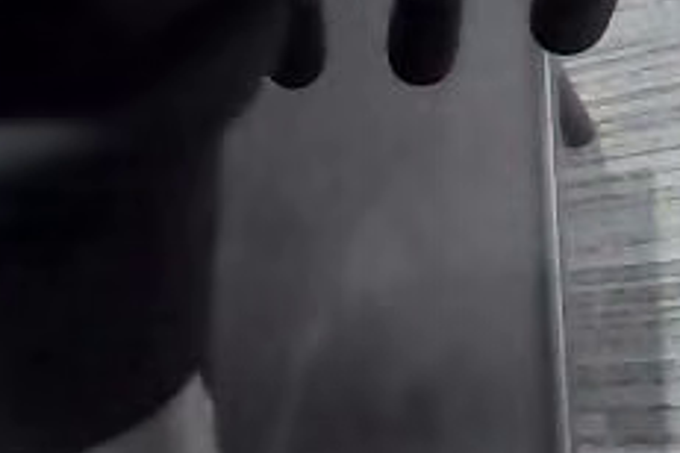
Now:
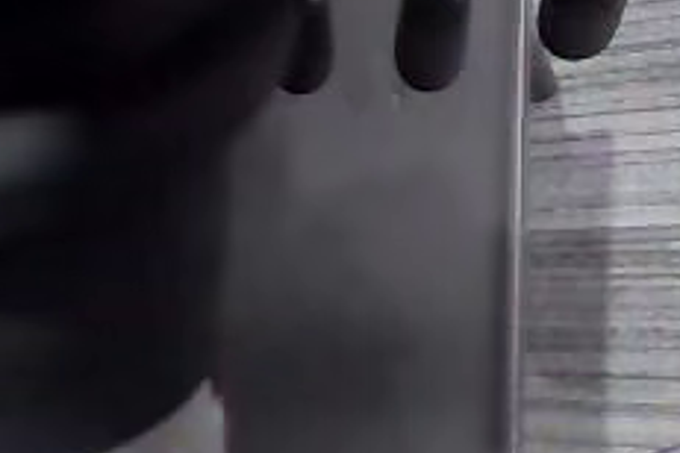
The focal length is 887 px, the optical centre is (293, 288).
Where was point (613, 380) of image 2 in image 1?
[674, 413]
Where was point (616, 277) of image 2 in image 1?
[669, 310]
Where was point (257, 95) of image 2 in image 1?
on the gripper
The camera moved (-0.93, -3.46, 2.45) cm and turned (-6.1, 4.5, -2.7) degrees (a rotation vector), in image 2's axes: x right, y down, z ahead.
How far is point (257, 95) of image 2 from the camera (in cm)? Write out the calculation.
Same point in image 1: it moves with the camera, so can't triangulate
Estimated depth ~ 6.3 cm
